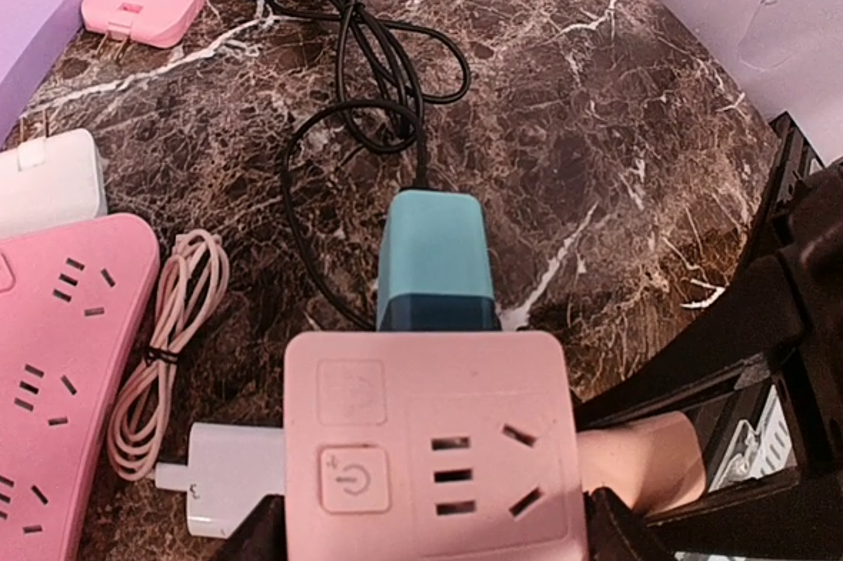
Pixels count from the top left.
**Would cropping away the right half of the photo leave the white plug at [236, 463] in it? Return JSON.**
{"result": "yes"}

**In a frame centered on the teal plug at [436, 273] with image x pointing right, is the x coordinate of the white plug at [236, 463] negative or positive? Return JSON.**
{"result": "negative"}

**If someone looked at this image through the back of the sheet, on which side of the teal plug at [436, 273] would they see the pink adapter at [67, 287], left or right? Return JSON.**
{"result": "right"}

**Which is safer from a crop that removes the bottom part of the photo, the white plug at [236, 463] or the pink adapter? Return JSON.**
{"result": "the pink adapter"}

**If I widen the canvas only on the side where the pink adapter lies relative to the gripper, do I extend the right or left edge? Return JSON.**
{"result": "left"}

